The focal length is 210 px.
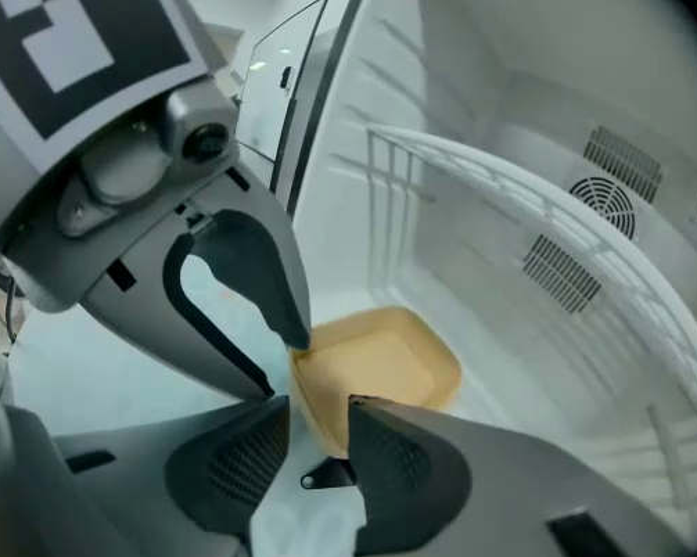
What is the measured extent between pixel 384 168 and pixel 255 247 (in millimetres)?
152

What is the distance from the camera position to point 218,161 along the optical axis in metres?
0.09

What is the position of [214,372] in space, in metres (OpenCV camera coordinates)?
(-0.068, 0.048, 0.087)

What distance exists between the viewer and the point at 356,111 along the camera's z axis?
0.15 m

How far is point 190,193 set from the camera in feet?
0.27

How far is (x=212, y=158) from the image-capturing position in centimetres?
7.9

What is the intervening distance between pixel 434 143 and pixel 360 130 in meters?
0.07

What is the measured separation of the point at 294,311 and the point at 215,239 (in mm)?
67

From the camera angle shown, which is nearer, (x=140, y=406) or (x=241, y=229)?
(x=241, y=229)

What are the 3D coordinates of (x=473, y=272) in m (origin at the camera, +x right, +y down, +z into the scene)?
(0.164, -0.010, 0.261)

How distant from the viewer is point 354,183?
190 millimetres

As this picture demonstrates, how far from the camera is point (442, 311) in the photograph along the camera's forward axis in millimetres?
295

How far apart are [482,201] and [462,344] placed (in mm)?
188

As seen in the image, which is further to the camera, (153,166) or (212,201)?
(212,201)

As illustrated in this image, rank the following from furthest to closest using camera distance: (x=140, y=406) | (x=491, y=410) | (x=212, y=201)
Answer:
(x=491, y=410)
(x=140, y=406)
(x=212, y=201)

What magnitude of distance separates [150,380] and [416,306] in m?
0.38

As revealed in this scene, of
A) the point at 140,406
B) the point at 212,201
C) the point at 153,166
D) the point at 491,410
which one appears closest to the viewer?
the point at 153,166

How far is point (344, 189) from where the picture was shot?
0.619ft

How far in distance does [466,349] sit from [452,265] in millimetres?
118

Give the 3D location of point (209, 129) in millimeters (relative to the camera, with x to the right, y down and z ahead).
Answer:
(-52, -61, 63)

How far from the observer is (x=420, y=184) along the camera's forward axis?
0.24 m

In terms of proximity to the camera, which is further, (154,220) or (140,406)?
(140,406)

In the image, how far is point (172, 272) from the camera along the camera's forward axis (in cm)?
7.8
